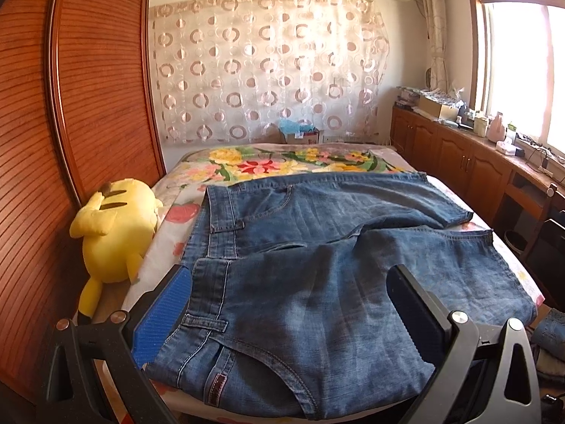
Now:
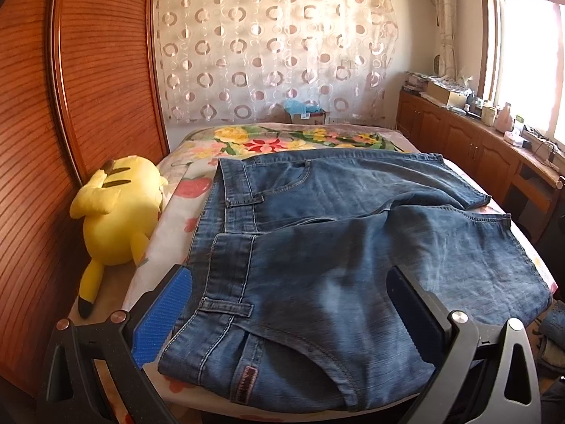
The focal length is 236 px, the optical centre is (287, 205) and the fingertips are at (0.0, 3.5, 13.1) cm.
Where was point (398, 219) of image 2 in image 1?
[368, 243]
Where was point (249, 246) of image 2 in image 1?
[225, 270]
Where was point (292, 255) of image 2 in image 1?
[263, 279]
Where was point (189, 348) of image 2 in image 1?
[171, 357]
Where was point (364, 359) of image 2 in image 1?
[320, 373]
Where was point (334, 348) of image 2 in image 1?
[293, 361]
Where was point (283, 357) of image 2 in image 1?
[251, 368]
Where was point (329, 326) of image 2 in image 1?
[291, 342]
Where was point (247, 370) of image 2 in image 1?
[218, 376]
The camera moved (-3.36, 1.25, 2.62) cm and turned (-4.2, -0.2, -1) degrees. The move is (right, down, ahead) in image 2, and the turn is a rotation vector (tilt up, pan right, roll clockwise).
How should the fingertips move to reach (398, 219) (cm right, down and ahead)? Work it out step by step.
Same point in image 1: (368, 243)
Lens distortion: too large to triangulate
Estimated depth ~ 27.0 cm
Right of the camera ~ 13.9 cm
Down from the camera ~ 1.8 cm
From the fingertips = (right, down, depth) - fingertips = (13.9, 1.8, 27.0) - (0.0, 3.5, 13.1) = (13.9, -1.7, 13.9) cm
Is that point where the fingertips would close? no
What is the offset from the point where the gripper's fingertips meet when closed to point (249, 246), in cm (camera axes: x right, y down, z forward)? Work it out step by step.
Same point in image 1: (225, 270)
Lens distortion: too large to triangulate
Estimated depth ~ 23.8 cm
Right of the camera ~ -3.9 cm
Down from the camera ~ 4.3 cm
From the fingertips = (right, down, depth) - fingertips = (-3.9, 4.3, 23.8) - (0.0, 3.5, 13.1) = (-3.9, 0.8, 10.7) cm
Is that point where the fingertips would close? no
